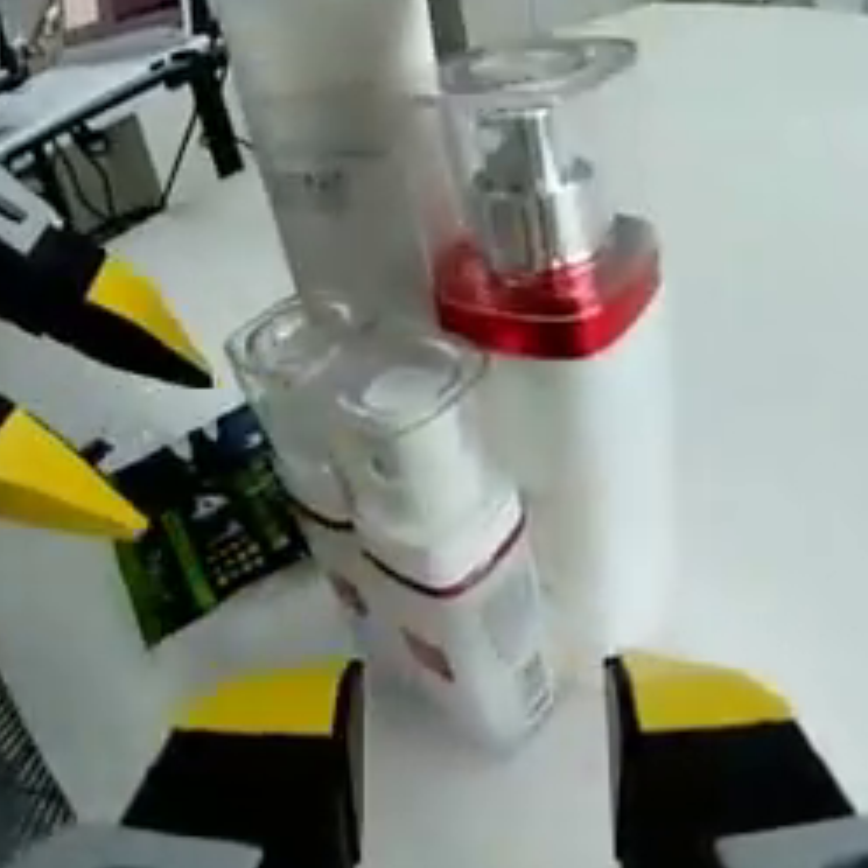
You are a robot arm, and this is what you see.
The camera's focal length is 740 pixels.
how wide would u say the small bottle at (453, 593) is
My estimate is 1.3 inches.
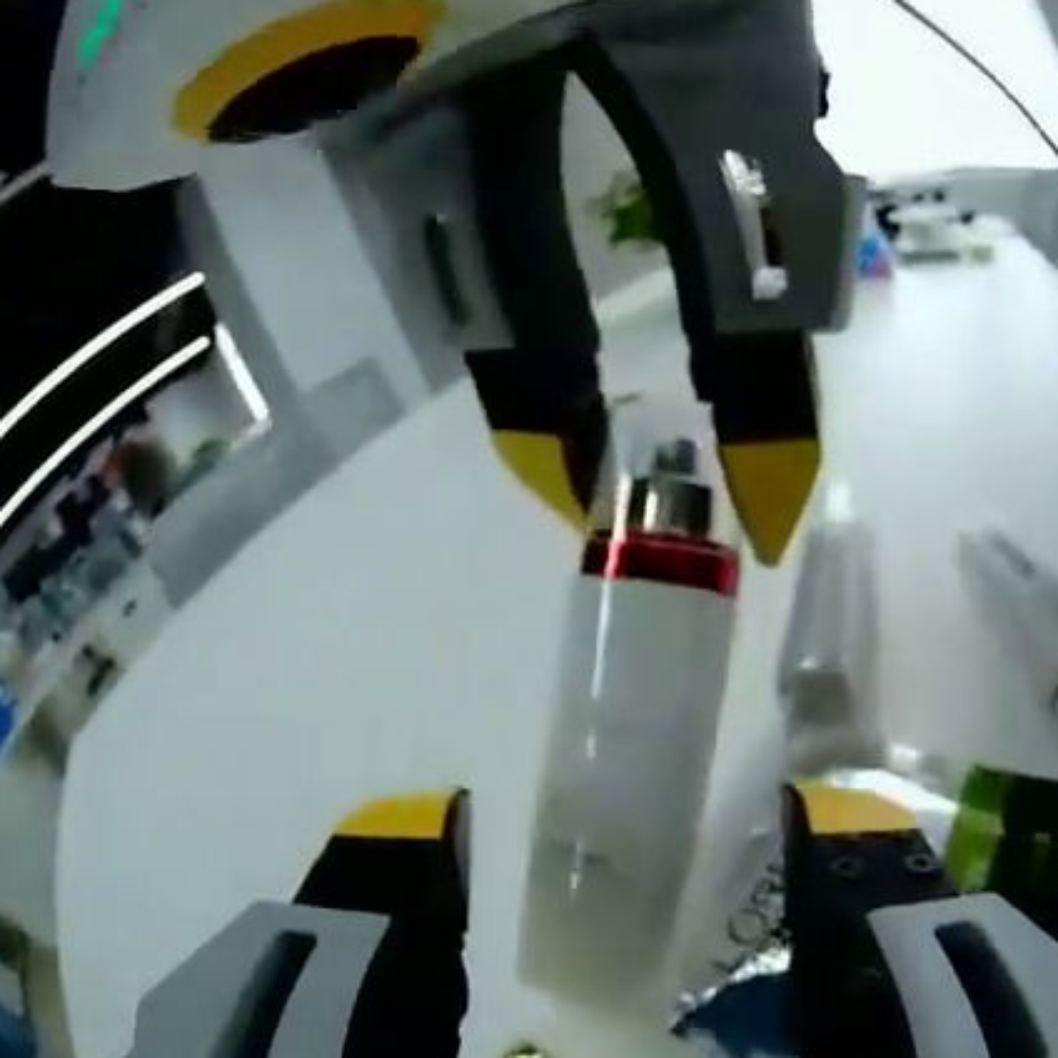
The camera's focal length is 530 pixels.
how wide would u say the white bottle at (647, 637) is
My estimate is 1.5 inches.
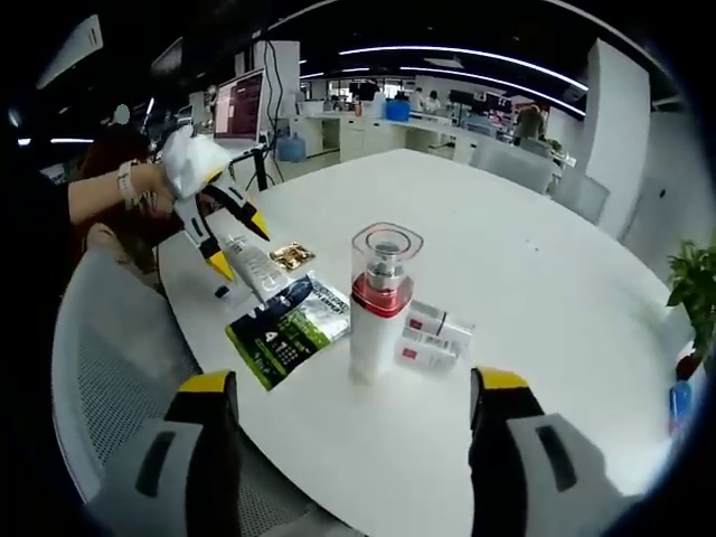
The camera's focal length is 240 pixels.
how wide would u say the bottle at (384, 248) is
My estimate is 1.6 inches.
